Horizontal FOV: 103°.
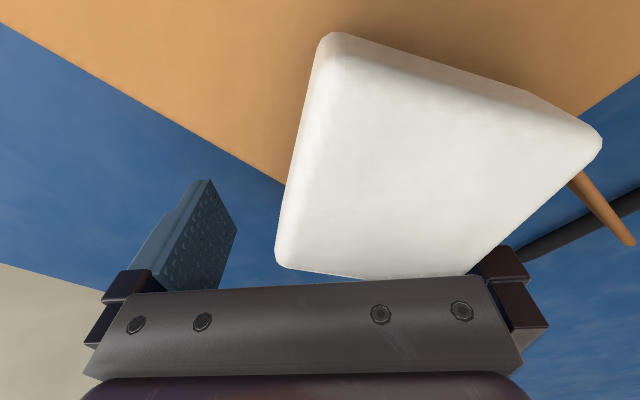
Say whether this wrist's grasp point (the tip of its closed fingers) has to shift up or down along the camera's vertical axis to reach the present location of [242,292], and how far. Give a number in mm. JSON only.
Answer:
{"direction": "down", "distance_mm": 25}

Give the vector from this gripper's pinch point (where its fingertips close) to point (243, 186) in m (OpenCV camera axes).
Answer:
(-0.046, -0.008, 0.034)

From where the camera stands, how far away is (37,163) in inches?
6.04

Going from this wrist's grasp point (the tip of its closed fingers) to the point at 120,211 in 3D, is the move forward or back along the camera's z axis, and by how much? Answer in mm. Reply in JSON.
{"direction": "forward", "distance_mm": 48}

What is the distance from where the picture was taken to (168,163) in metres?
0.15

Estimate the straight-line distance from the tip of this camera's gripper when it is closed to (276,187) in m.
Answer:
0.04

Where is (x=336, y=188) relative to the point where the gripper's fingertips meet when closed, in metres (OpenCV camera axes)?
(0.006, -0.001, -0.085)

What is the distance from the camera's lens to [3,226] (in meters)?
0.19

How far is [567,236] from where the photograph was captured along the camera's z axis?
18.2 centimetres

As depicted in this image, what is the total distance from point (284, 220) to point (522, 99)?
0.05 m

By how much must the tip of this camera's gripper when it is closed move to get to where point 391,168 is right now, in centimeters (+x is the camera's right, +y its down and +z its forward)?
(1.5, -0.5, -8.8)

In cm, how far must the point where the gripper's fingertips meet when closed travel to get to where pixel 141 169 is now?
11.0

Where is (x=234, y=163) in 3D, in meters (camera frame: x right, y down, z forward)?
(-0.051, -0.022, 0.154)

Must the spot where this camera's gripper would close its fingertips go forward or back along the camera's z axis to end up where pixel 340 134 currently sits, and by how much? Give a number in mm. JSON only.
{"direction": "back", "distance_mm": 92}

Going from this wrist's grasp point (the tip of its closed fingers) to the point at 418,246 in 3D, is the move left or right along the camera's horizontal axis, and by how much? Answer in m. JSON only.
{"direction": "right", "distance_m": 0.025}

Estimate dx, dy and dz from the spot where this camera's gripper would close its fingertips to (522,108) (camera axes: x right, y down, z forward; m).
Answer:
(0.034, -0.013, -0.092)

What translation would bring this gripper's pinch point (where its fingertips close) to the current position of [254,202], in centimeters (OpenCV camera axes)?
(-4.1, 0.2, 4.2)

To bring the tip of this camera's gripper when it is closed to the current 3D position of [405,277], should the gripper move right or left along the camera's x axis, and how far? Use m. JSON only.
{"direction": "right", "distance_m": 0.025}

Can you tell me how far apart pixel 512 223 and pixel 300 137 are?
46 millimetres

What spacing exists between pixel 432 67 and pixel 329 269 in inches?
1.86
